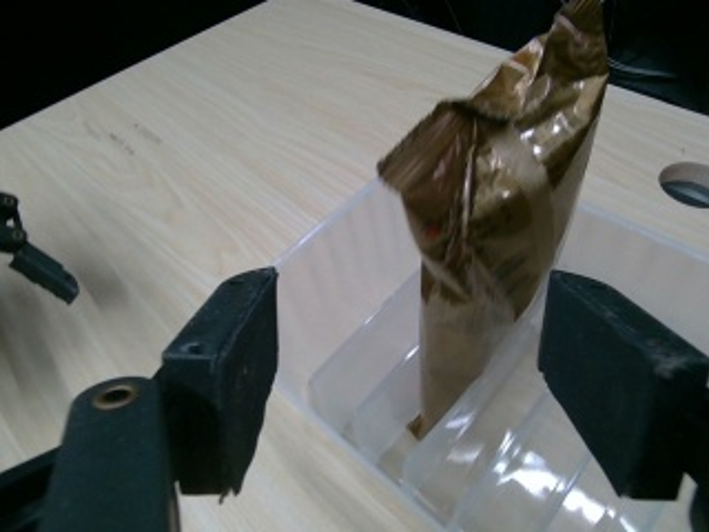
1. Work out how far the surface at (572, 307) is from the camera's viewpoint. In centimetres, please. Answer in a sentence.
By my estimate, the surface at (572, 307) is 8.7 centimeters from the camera.
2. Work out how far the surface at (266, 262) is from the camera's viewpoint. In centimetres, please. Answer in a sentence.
By my estimate, the surface at (266, 262) is 34.0 centimeters from the camera.
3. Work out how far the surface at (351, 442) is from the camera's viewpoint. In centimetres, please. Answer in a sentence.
By my estimate, the surface at (351, 442) is 21.2 centimeters from the camera.
